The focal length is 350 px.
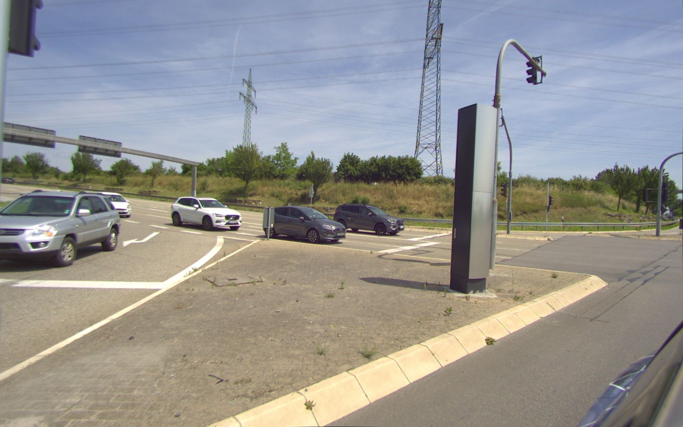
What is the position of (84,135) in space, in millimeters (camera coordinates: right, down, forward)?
(-31552, -8861, 44149)

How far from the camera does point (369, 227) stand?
797 inches

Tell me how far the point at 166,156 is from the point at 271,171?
1548 cm

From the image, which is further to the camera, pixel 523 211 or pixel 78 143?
pixel 78 143

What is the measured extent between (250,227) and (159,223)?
207 inches

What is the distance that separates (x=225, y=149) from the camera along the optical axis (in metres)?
62.6

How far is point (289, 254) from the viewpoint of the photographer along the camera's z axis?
960cm

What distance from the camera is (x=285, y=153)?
186 feet

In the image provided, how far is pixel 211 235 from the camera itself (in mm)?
15984

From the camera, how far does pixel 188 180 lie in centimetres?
6331

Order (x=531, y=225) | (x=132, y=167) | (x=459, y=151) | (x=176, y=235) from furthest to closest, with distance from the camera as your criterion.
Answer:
(x=132, y=167)
(x=531, y=225)
(x=176, y=235)
(x=459, y=151)

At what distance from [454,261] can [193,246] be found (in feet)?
30.1

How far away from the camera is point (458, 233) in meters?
6.00

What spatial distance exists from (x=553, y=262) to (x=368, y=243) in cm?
678

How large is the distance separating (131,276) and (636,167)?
177ft

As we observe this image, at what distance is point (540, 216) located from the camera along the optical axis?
36589 millimetres

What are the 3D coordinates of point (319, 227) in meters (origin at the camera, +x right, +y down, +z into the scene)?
(-0.71, 0.69, 14.37)

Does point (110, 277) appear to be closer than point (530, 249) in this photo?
Yes

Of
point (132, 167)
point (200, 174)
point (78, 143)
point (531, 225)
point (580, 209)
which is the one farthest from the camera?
point (132, 167)

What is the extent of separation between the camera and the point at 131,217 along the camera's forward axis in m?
23.0

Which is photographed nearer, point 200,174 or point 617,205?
point 617,205

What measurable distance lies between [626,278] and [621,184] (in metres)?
44.9

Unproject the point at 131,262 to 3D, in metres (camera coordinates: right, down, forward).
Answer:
(-5.18, 1.29, 8.89)
